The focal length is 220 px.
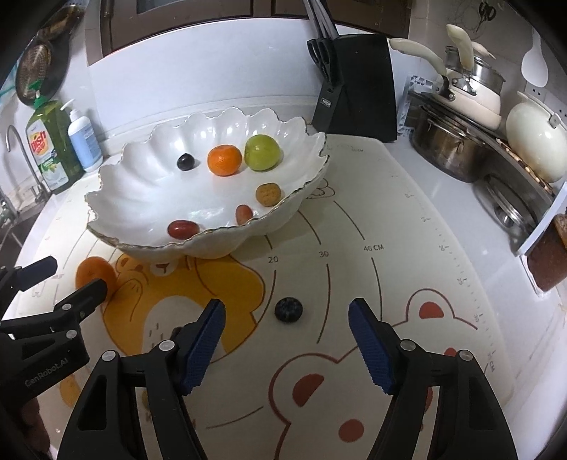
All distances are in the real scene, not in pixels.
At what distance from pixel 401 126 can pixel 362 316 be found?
1.680 feet

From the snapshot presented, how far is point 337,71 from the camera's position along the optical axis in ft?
0.898

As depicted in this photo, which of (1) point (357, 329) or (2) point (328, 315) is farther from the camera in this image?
(2) point (328, 315)

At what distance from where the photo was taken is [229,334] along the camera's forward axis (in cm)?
15.7

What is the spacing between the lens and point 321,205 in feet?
0.835

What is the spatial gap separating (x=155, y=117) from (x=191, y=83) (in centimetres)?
10.9

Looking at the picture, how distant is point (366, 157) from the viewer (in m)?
0.340

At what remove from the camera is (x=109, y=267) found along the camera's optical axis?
0.519 feet

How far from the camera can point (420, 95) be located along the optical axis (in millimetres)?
316

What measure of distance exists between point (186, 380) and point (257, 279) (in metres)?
0.131

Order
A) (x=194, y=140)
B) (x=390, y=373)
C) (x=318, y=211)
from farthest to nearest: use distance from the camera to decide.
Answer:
(x=194, y=140) > (x=318, y=211) > (x=390, y=373)

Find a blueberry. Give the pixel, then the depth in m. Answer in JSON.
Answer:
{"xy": [289, 309], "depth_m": 0.159}

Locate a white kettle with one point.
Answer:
(534,149)

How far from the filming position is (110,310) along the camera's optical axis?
15.6cm

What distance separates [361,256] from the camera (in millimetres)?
209

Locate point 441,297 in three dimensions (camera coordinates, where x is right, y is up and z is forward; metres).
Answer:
(0.160, -0.056, 0.179)

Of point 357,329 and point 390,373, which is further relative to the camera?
point 357,329

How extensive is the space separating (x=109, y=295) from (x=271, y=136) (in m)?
0.281

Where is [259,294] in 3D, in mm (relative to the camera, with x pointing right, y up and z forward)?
(-23, -43, 181)
